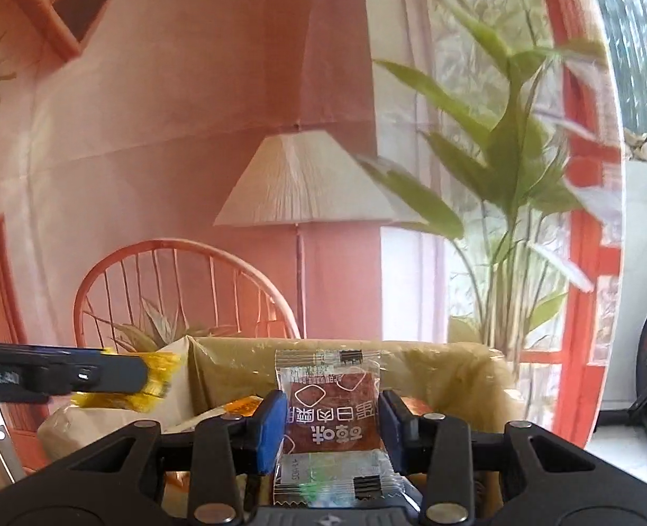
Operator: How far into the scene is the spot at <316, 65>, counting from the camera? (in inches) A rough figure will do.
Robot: about 19in
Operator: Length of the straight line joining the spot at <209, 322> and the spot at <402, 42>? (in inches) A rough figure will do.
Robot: about 19in
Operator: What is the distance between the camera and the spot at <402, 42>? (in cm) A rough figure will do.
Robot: about 48cm
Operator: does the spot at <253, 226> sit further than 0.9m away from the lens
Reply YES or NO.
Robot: NO
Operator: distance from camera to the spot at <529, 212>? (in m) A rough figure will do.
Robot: about 0.51m
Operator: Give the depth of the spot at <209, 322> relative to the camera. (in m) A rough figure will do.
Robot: about 0.57m
